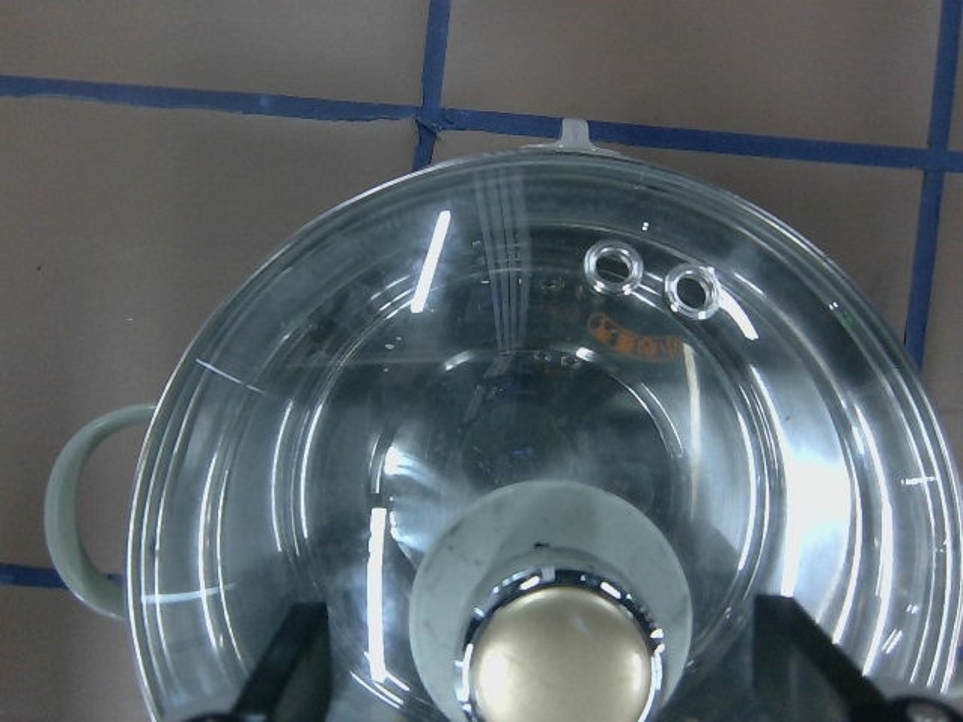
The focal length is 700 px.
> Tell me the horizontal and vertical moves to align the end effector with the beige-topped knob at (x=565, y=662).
right by 0.4 centimetres, down by 0.1 centimetres
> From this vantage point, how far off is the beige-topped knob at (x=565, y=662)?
14.3 centimetres
